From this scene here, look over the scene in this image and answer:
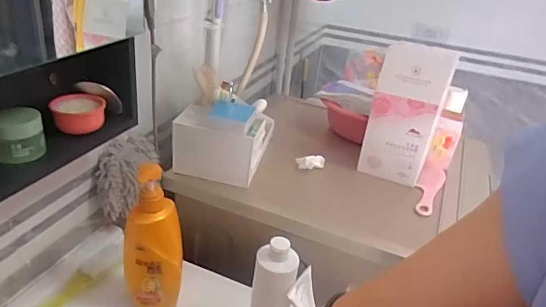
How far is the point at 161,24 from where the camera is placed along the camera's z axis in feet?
2.909

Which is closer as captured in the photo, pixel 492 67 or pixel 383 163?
pixel 383 163

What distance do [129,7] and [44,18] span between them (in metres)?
1.488

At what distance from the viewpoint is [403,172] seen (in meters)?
0.920

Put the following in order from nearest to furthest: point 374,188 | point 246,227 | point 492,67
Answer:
point 246,227 → point 374,188 → point 492,67

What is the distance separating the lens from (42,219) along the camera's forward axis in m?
0.675

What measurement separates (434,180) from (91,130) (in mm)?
750

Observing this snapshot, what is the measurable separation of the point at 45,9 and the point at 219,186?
1.843m

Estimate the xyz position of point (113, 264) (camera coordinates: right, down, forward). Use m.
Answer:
(-0.290, 0.203, 0.770)

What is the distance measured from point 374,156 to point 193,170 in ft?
1.231

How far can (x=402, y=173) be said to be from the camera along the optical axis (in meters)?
0.923

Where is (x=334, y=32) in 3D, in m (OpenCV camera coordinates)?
(0.247, -0.491, 1.850)

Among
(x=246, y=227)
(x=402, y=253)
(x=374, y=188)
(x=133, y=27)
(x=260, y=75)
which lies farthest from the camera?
(x=260, y=75)

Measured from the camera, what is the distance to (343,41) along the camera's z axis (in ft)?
6.119

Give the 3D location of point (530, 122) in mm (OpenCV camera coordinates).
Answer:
(1053, -123, 1904)

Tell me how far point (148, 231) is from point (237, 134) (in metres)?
0.249

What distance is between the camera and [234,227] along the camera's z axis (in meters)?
0.841

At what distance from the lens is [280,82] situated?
1.600 meters

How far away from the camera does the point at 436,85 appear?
83.9 cm

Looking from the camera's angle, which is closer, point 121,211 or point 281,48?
point 121,211

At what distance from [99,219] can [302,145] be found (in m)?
0.487

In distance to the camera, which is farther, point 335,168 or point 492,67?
point 492,67

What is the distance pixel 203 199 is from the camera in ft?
2.774
